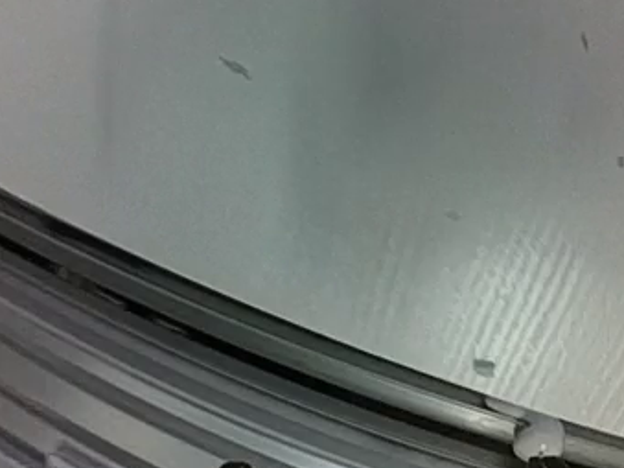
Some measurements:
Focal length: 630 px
Input: I want to know how far the point at <236, 140> is from the camera.
a. 337 millimeters
b. 172 millimeters
c. 657 millimeters
d. 1282 millimeters
Output: b
Input: I want to know how far the point at <280, 153> is from the camera.
a. 105 millimeters
b. 169 millimeters
Output: b
Input: I want to know how far the point at <556, 369> is from the camera.
a. 336 millimeters
b. 165 millimeters
Output: b
